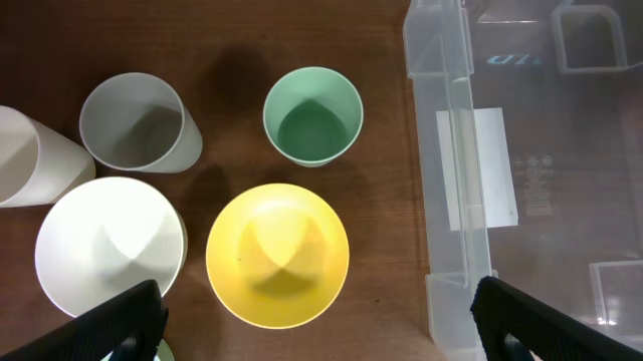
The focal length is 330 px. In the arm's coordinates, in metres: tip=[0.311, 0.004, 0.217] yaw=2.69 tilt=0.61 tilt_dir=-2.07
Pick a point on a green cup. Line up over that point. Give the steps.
Green cup: at (313, 110)
Going straight down, the gripper lands at: (312, 250)
Gap right in the picture ≈ -0.001 m
Gap up in the picture ≈ 0.138 m
Picture right, in the arm's axes = (cos(yaw), sin(yaw)) = (cos(2.69), sin(2.69)) = (-0.900, 0.436)
Picture up, in the arm's axes = (-sin(yaw), cos(yaw)) = (-0.436, -0.900)
Move = gap right * picture right + gap up * picture up = -0.001 * (-0.900, 0.436) + 0.138 * (-0.436, -0.900) = (-0.059, -0.125) m
Target = tip + move = (0.311, 0.004) + (-0.059, -0.125) = (0.252, -0.121) m
Distance to move = sqrt((-0.059)^2 + (-0.125)^2) = 0.138 m
Lined up already (within 0.02 m)? 0.138 >= 0.02, so no
